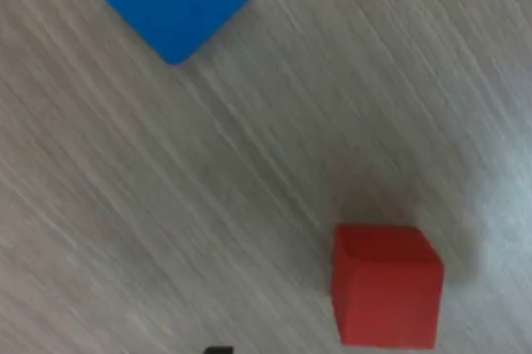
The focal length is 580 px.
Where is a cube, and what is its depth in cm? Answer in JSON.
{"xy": [388, 275], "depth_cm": 14.9}
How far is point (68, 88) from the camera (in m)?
0.160
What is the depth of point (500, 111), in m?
0.166
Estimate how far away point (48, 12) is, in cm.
15.5
